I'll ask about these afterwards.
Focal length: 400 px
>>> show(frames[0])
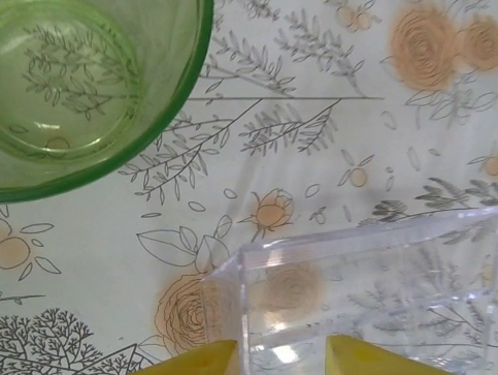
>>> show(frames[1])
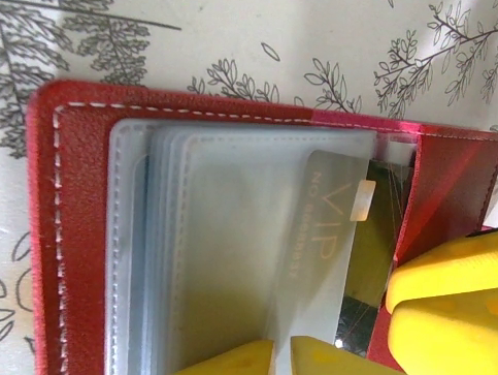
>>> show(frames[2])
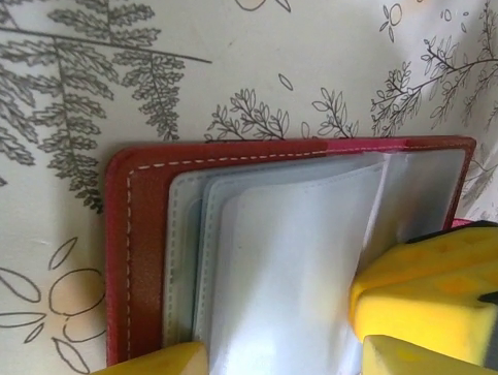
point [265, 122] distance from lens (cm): 9
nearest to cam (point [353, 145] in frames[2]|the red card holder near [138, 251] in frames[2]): red card holder near [138, 251] in frames[2]
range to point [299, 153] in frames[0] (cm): 19
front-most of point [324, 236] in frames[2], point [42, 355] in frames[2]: point [42, 355] in frames[2]
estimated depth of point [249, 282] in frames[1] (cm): 8
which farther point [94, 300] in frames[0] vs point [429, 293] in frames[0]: point [429, 293] in frames[0]
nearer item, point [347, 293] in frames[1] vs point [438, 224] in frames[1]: point [347, 293] in frames[1]
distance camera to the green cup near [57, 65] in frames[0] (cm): 16
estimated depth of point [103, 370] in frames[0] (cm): 16
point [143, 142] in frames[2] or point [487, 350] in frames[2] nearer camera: point [143, 142] in frames[2]
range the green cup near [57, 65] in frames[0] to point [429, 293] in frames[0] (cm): 21
